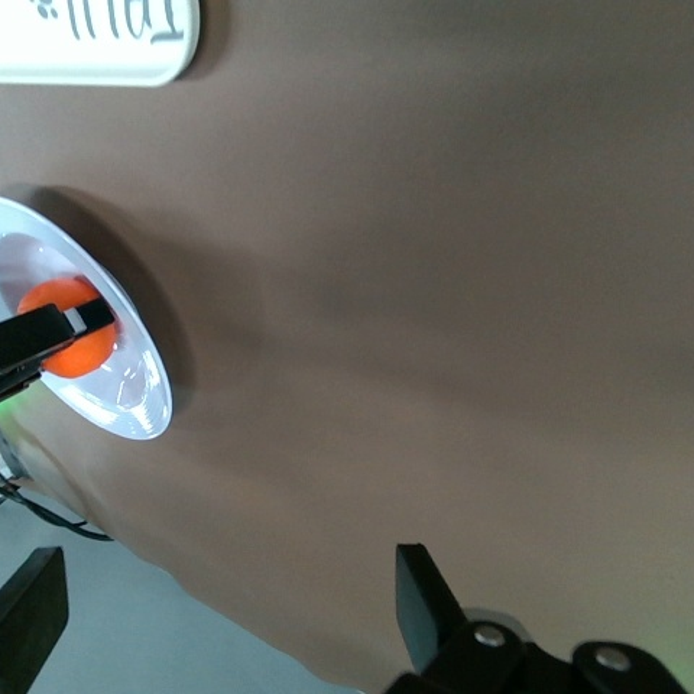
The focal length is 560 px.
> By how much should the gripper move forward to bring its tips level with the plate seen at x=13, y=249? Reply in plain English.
I'd say 267 mm.
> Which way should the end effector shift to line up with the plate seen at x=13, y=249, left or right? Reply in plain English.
I'd say left.
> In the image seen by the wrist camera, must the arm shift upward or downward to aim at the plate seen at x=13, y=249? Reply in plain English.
That's a move up.
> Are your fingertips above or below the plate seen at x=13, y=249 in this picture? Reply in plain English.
In the picture, the fingertips are below the plate seen at x=13, y=249.
